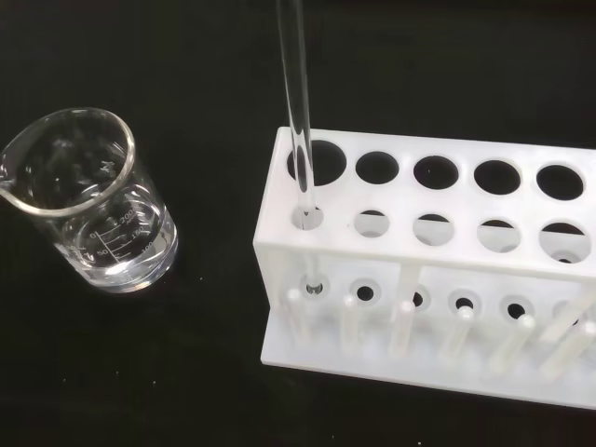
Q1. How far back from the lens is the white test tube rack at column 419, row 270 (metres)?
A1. 0.263

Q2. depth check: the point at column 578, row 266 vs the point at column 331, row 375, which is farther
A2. point at column 331, row 375

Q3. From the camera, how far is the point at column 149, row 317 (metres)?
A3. 0.342

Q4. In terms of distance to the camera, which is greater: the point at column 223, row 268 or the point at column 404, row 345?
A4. point at column 223, row 268

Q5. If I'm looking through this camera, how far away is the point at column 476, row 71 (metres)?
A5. 0.429

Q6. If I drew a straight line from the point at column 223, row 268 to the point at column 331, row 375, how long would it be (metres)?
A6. 0.095

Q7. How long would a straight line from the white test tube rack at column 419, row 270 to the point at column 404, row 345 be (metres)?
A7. 0.060

